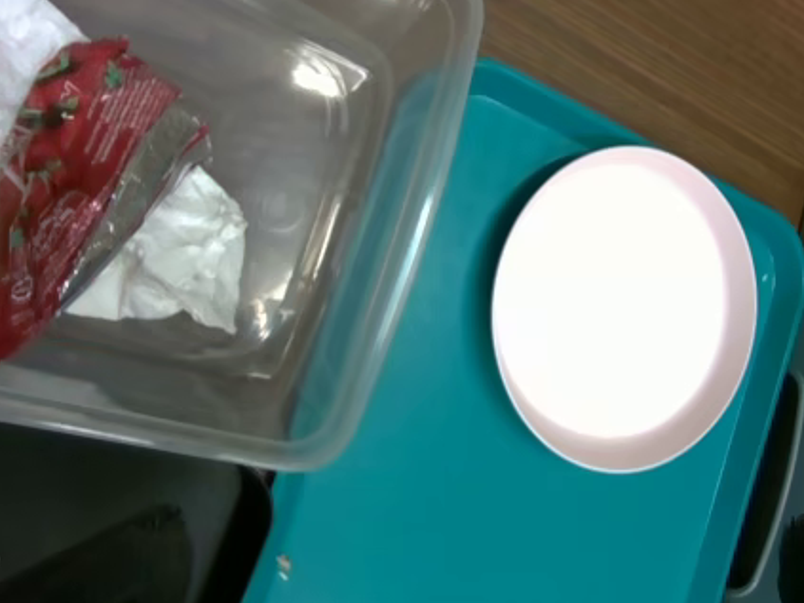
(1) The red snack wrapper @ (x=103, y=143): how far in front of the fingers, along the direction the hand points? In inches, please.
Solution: About 5.7 in
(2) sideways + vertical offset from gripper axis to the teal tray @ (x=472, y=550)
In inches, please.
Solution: Left: 0.4 in; down: 7.8 in
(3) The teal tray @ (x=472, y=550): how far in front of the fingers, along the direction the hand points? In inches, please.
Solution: About 7.2 in
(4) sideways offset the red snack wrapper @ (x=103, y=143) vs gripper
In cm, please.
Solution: Left: 13.3 cm
